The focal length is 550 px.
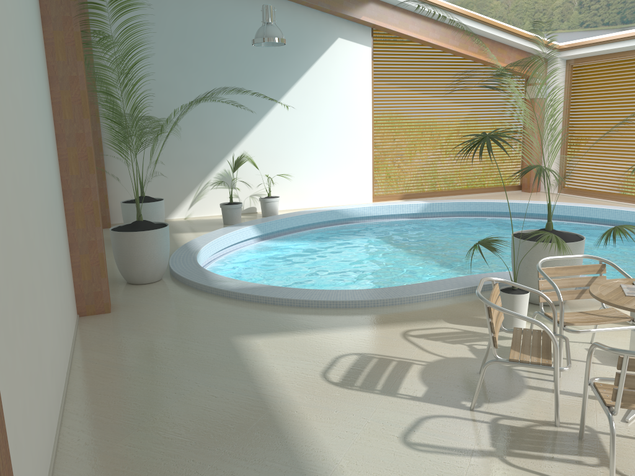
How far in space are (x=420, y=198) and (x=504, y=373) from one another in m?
8.82

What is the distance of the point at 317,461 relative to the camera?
294cm

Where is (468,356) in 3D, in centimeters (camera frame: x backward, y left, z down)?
(-420, -115, 90)

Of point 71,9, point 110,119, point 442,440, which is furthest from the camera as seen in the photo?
point 110,119

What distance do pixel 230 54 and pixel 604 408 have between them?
938 cm

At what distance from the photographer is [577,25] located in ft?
54.4

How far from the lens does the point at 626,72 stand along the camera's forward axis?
445 inches

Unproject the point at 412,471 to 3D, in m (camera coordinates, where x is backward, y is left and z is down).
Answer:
(-2.83, -0.49, 1.21)

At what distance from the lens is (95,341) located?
15.3 feet

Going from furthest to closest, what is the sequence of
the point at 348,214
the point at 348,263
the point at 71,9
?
the point at 348,214 > the point at 348,263 > the point at 71,9

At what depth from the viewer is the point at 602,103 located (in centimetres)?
1186

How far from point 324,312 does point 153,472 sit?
102 inches

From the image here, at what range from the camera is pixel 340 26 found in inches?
437

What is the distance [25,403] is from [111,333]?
2452 mm

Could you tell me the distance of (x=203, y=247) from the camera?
7.82 metres

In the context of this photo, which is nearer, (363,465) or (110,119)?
(363,465)

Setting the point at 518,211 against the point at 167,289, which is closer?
the point at 167,289

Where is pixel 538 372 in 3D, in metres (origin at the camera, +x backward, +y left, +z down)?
(-3.89, -1.56, 0.95)

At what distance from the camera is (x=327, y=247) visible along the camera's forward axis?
911 cm

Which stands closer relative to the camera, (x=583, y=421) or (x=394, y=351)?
(x=583, y=421)

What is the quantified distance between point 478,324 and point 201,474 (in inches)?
113

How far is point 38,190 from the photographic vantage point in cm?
355

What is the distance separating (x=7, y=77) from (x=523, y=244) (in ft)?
14.2
